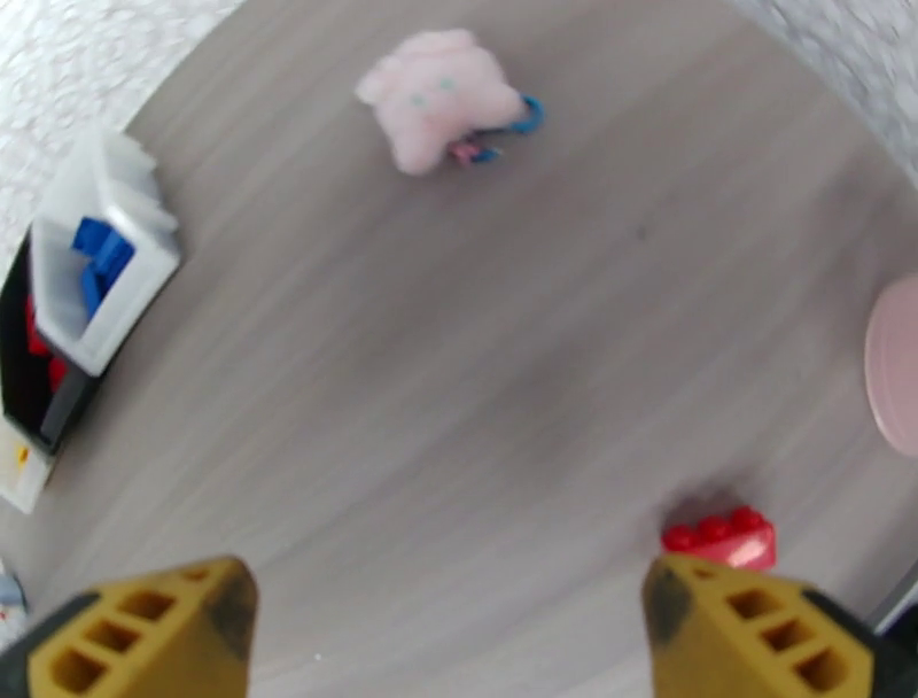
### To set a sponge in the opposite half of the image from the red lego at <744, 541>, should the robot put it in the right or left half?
left

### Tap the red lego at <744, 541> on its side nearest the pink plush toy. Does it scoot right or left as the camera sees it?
right

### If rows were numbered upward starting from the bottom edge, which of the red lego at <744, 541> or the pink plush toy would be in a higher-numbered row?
the pink plush toy

